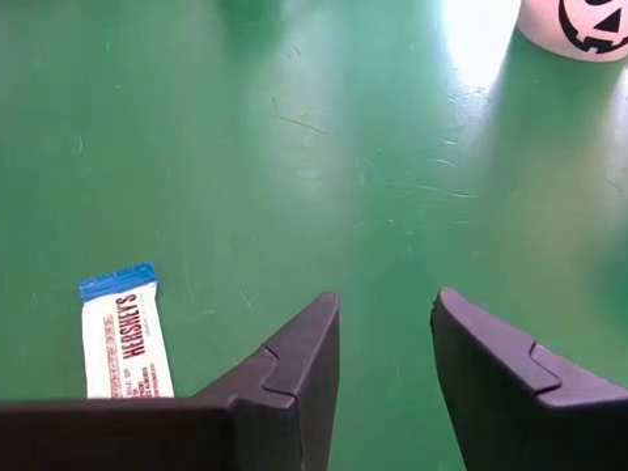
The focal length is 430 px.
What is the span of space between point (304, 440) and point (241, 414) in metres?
0.030

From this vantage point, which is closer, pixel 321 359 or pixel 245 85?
pixel 321 359

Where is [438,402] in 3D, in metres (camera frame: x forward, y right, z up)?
(0.179, 0.054, -0.072)

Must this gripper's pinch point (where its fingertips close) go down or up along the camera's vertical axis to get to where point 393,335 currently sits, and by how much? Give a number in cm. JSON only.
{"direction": "down", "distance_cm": 2.8}

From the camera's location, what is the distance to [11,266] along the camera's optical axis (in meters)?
0.219

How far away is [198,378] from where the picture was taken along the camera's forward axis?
18.5cm

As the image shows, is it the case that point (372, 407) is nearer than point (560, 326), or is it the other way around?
point (372, 407)

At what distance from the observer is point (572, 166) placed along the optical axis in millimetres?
275

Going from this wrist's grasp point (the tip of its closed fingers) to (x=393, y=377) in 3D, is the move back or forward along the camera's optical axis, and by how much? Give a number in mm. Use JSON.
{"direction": "forward", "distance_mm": 78}

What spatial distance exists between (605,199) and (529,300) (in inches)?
4.13

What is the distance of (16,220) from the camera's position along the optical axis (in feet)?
0.777

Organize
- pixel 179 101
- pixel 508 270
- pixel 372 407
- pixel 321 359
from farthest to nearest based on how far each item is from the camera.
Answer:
1. pixel 179 101
2. pixel 508 270
3. pixel 372 407
4. pixel 321 359

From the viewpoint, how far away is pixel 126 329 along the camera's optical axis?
191mm

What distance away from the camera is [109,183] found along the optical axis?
0.838 feet

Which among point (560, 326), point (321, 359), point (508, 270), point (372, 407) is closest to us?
point (321, 359)

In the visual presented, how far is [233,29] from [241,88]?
0.091m

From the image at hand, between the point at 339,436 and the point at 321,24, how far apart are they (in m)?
0.350

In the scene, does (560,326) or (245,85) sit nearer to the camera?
(560,326)

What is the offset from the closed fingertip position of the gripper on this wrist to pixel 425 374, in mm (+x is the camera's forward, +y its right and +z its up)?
(78, 30, -44)

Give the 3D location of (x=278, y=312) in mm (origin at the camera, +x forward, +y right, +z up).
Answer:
(205, -17, -36)

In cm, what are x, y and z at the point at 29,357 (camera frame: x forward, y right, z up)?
(19.0, -12.0, -5.2)

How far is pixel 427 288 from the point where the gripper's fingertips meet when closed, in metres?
0.113

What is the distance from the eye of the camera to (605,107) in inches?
12.54

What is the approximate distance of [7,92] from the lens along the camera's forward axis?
0.308 meters

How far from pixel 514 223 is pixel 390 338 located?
0.109 m

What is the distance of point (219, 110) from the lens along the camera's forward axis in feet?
0.988

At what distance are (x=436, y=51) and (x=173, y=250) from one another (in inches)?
11.08
